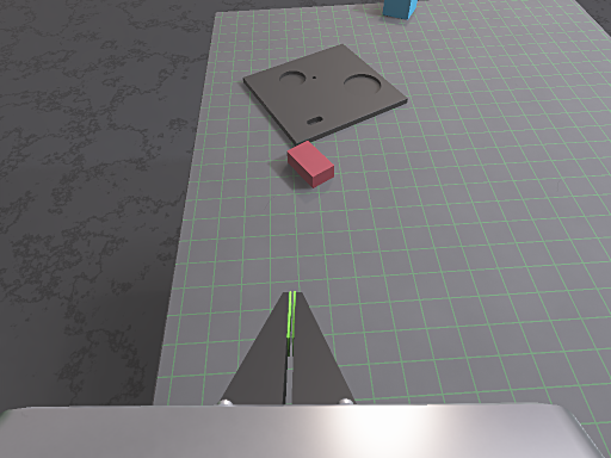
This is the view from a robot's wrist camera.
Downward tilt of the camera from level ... 54°
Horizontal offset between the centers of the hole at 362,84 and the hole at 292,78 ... 0.10 m
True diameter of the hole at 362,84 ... 0.05 m
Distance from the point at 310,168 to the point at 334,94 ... 0.16 m
